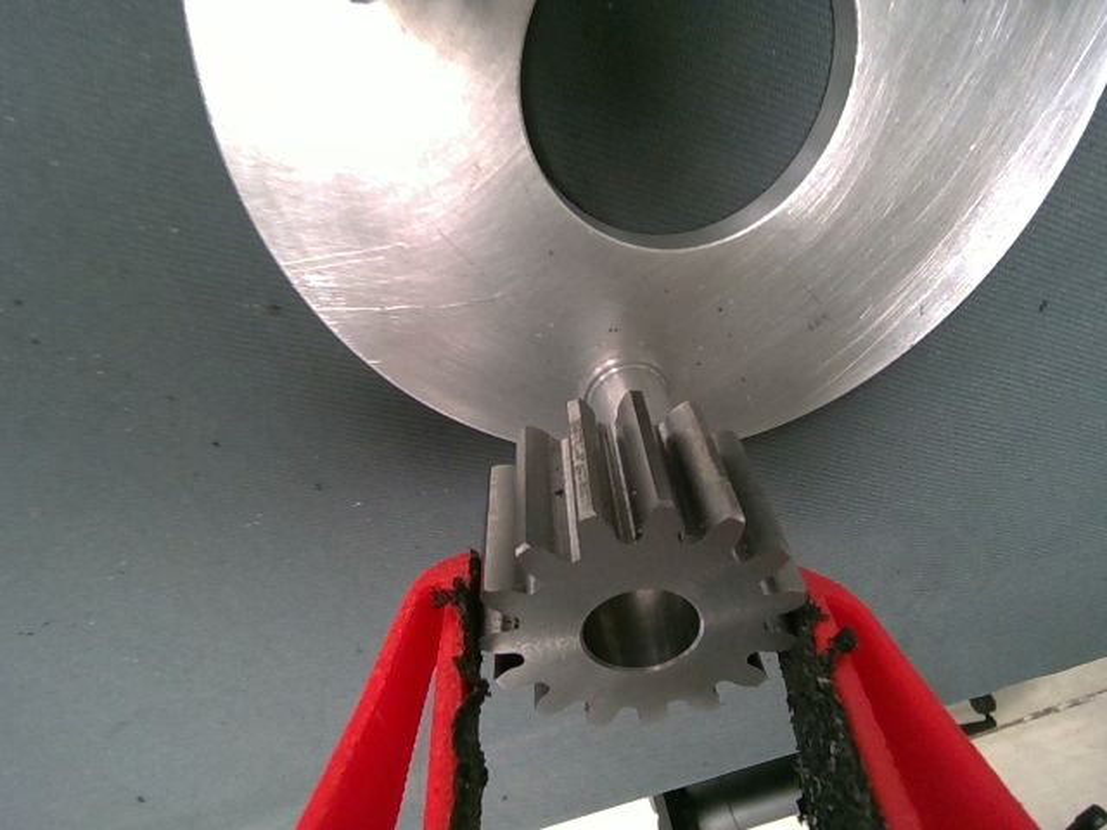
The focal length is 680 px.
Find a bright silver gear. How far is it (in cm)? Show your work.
Position in the image: (644, 580)
Opposite edges: (485, 555), (789, 561)
Apparent size = √((789 − 485)² + (561 − 555)²) = 304 px
Actual size ≈ 3.7 cm
Depth = focal length × actual size / apparent size = 680 × 3.7 / 304 = 8.3 cm
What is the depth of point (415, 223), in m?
0.10
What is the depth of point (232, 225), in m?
0.10
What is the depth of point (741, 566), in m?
0.08
